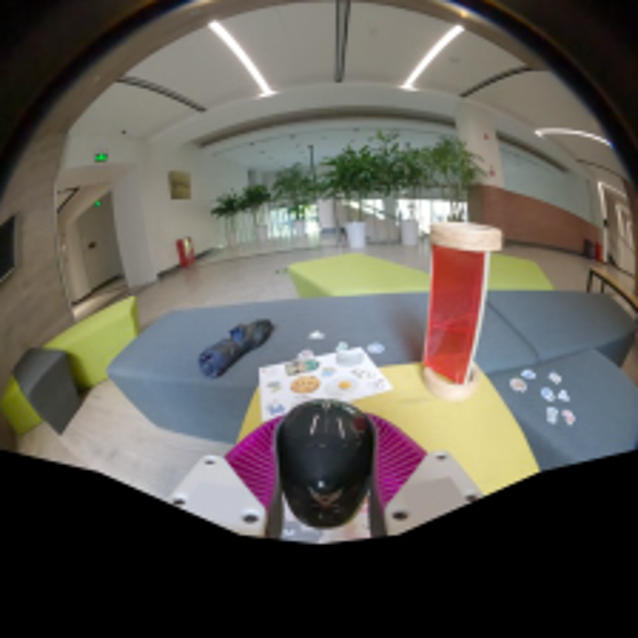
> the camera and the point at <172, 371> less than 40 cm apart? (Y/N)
N
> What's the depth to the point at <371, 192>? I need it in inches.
137.8 in
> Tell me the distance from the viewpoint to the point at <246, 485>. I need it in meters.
0.079 m
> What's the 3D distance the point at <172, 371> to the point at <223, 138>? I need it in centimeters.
655.6 cm
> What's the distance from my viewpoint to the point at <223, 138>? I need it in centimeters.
468.1 cm
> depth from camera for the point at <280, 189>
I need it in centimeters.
554.2 cm
